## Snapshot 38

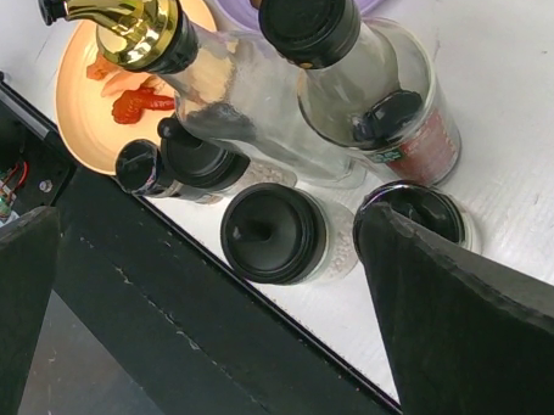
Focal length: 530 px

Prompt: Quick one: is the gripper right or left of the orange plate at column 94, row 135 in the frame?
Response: right

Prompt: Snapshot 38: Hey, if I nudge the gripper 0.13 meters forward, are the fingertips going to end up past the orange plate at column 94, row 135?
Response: no

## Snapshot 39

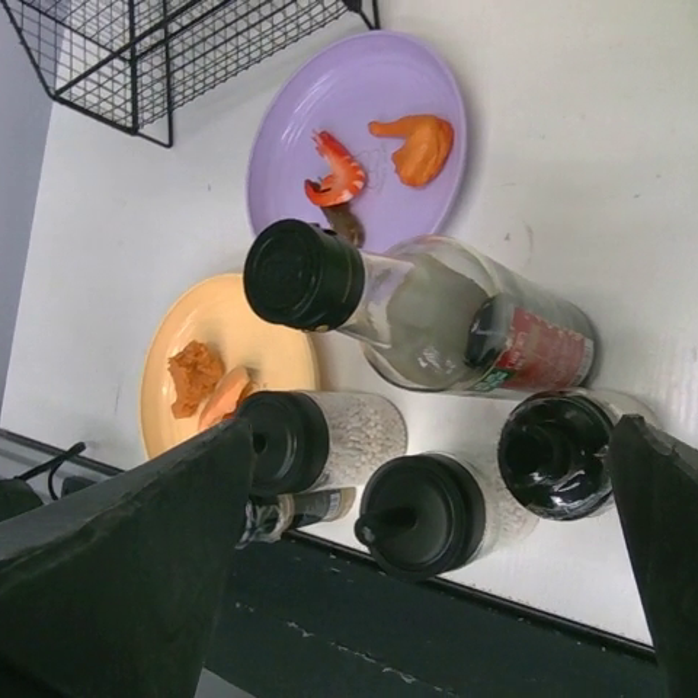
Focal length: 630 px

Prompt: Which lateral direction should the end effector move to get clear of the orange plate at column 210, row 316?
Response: right

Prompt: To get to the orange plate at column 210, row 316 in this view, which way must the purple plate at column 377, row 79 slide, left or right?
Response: left

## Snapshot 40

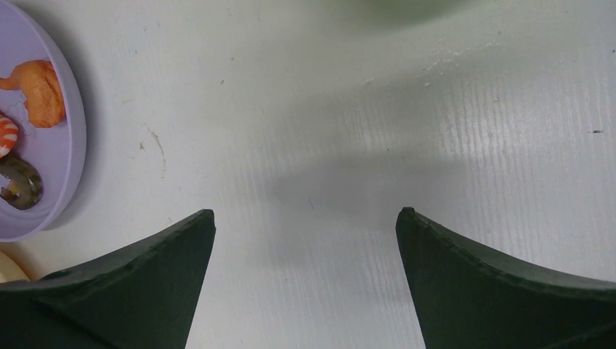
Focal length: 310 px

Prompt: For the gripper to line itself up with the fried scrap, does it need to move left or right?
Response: left

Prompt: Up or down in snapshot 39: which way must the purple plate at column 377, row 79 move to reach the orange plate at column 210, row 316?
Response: down

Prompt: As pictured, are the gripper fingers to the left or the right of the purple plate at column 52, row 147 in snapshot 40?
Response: right

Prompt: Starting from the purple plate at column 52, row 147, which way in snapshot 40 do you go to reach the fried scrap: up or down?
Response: up

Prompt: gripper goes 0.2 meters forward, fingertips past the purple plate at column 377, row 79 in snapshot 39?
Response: no

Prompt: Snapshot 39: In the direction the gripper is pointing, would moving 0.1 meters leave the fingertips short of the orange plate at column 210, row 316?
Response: yes

